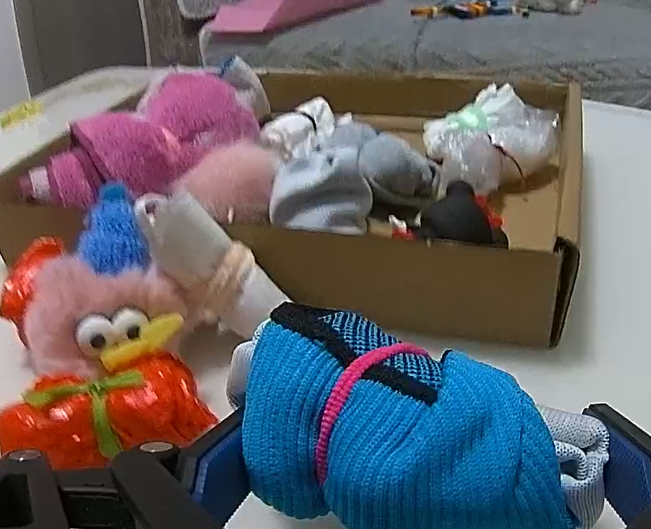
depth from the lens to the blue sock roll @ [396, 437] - 11 cm
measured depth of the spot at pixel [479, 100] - 37 cm
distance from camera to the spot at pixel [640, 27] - 107 cm
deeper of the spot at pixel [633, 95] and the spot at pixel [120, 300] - the spot at pixel [633, 95]
